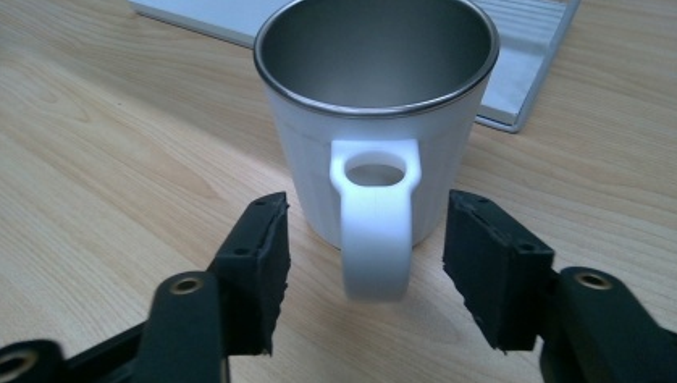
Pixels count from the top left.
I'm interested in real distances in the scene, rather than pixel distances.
Now find how far the spot at pixel <172, 115> is from the spot at pixel <503, 54>. A rough figure will do. 26 centimetres
In this picture, how far from the camera is the spot at pixel <448, 312>? A rough figure will do. 17 centimetres
Please report the distance between the lens and the spot at pixel <31, 52>. A rough figure will do. 34 centimetres
What's the camera's distance to the spot at pixel <172, 115>? A rough figure will do. 27 centimetres
Estimate how far from the lens the spot at pixel <327, 293> is. A rough figure will do. 18 centimetres
The spot at pixel <576, 58> is how far from the camera? A rough figure will do. 27 centimetres
Nearer to camera: the spot at pixel <653, 144>, or the spot at pixel <503, 54>? the spot at pixel <653, 144>
Estimate the real-world distance between the spot at pixel <327, 293> and the spot at pixel <576, 58>. A rough figure will do. 27 centimetres
